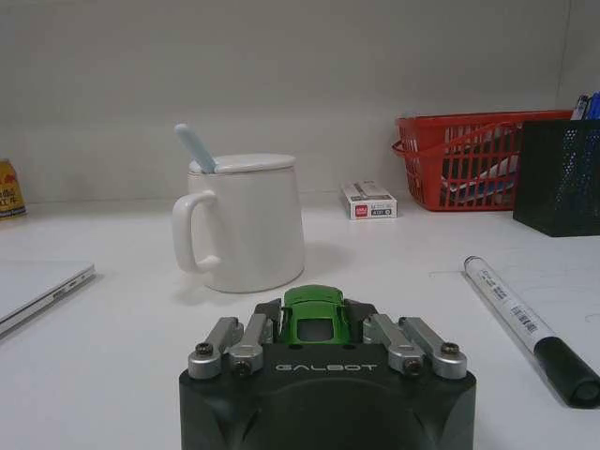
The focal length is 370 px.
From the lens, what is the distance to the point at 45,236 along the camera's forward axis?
1.509 feet

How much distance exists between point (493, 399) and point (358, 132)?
500 mm

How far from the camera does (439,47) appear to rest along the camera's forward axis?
55.6 centimetres

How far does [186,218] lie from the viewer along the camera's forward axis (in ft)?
0.775

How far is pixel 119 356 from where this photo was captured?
205mm

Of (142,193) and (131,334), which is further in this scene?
(142,193)

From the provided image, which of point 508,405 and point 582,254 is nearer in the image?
point 508,405

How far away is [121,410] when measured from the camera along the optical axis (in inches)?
6.57

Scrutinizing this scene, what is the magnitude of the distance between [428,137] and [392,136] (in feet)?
0.565

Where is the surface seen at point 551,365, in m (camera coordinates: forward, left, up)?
(0.163, -0.114, -0.061)

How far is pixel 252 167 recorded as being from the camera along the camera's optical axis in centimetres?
25.3

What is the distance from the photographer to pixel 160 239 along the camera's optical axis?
1.361 ft

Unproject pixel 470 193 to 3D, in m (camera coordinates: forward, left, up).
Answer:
(0.452, -0.215, 0.043)

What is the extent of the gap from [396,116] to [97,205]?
0.524 metres

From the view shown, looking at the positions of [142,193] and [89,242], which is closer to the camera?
[89,242]

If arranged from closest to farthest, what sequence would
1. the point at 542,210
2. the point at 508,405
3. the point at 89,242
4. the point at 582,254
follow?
the point at 508,405 < the point at 582,254 < the point at 542,210 < the point at 89,242

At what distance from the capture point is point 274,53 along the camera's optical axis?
0.579 m

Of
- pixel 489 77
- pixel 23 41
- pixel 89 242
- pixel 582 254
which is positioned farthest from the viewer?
pixel 23 41

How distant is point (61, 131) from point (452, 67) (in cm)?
67.3

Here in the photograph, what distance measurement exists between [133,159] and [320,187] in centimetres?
33.7

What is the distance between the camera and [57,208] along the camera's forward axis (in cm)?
62.9

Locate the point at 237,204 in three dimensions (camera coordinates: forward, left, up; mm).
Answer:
(256, 41, 16)

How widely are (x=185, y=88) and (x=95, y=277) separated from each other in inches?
15.69
